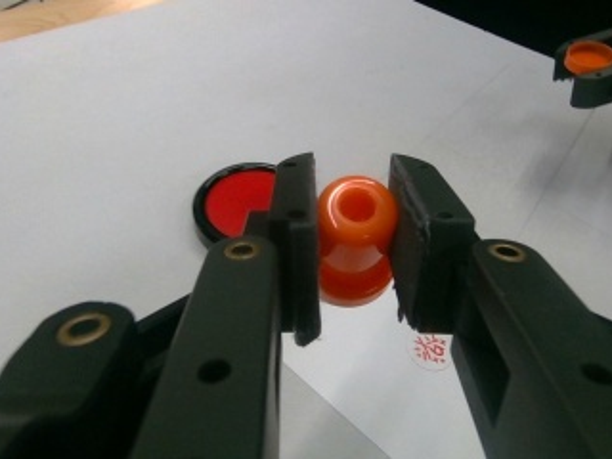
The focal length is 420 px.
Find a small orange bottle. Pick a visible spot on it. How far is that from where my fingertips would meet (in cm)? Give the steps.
Where the fingertips would meet: pixel (341, 211), depth ≈ 10.8 cm
Small orange bottle: pixel (354, 203), depth ≈ 10.2 cm
Forward = object depth - fingertip depth = 10.2 - 10.8 = -0.6 cm
Right of the fingertips ≈ 0.3 cm
Down from the fingertips ≈ -0.2 cm
Distance = √(forward² + right² + down²) = √((-0.6)² + 0.3² + (-0.2)²) = 0.7 cm
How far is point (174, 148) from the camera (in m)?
0.267
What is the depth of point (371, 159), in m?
0.290
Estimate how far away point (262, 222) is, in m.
0.089
